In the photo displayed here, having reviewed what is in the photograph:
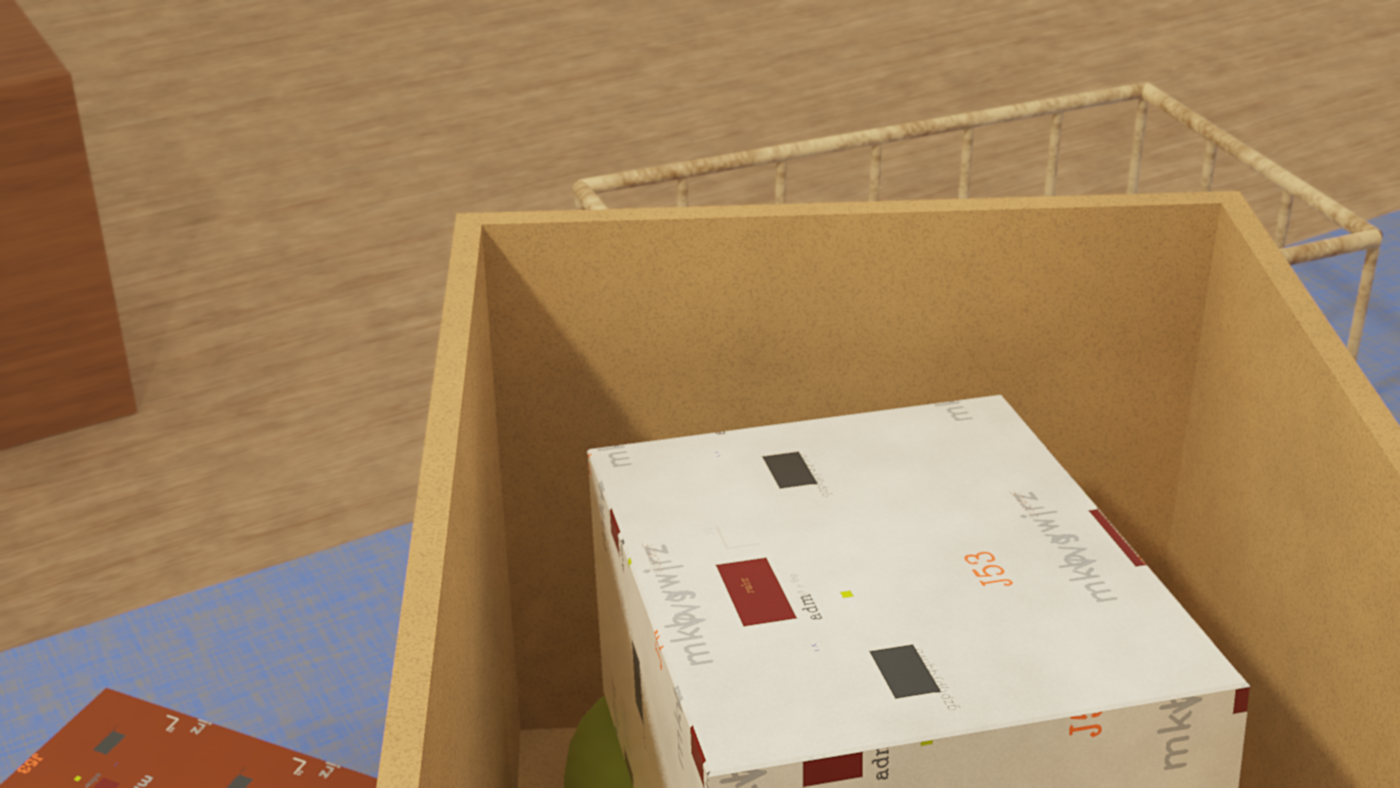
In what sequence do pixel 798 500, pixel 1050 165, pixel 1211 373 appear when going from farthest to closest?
pixel 1050 165 > pixel 1211 373 > pixel 798 500

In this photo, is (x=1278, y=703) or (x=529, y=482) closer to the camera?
(x=1278, y=703)

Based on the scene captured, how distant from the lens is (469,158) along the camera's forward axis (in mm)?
3167

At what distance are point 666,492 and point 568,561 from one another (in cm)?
12.9

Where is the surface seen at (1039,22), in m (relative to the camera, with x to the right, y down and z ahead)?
(0.673, -0.737, 3.695)

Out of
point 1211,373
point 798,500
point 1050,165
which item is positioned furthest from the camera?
point 1050,165

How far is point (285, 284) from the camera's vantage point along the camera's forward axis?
9.146ft

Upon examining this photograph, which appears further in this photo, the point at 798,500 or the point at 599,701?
the point at 599,701

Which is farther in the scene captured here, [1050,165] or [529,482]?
[1050,165]

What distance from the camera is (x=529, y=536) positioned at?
671mm

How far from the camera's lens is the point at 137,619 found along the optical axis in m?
0.783

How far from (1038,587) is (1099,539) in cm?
3.2

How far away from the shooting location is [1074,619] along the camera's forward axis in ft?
1.607

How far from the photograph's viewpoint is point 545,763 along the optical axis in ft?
2.306

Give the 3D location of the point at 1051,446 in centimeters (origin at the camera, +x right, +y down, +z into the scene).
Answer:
(12.5, 1.9, 66.2)

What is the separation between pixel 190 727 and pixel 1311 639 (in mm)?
357

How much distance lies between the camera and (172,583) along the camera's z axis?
2166 mm

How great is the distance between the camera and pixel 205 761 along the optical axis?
23.75 inches

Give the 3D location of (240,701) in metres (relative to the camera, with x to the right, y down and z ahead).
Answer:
(-0.182, 0.122, 0.739)

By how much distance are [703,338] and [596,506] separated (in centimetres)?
8.1

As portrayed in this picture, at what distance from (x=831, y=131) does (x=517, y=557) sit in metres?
2.643

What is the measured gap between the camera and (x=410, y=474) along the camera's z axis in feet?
7.725

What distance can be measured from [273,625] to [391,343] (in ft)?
6.174
